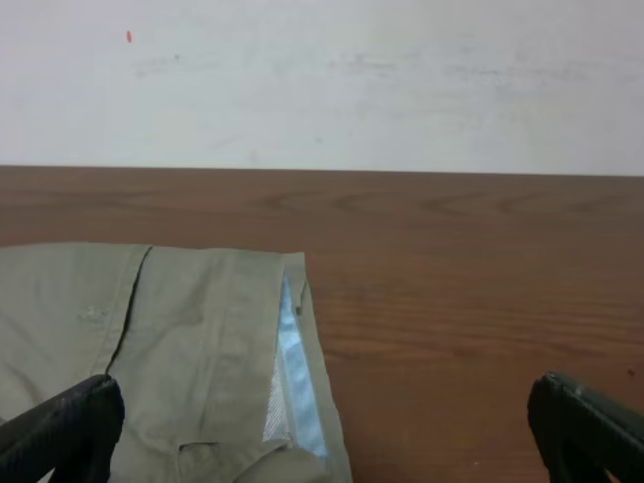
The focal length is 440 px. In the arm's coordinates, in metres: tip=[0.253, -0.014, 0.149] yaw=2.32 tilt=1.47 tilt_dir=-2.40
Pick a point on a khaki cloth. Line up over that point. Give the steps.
Khaki cloth: pixel (48, 314)
Spot straight below the gripper: below the image
Error right in the image ≈ -0.183 m
Error up in the image ≈ 0.162 m
Image right, in the arm's axes = (cos(yaw), sin(yaw)) = (cos(2.32), sin(2.32)) = (-0.681, 0.732)
Image up, in the arm's axes = (-sin(yaw), cos(yaw)) = (-0.732, -0.681)
Move = error right × image right + error up × image up = -0.183 × (-0.681, 0.732) + 0.162 × (-0.732, -0.681) = (0.006, -0.244) m
Target = tip + move = (0.253, -0.014) + (0.006, -0.244) = (0.259, -0.258) m
Length of the move = √(0.006² + (-0.244)²) = 0.244 m
Lined up before moving (within 0.02 m)? 0.244 ≥ 0.02, so no
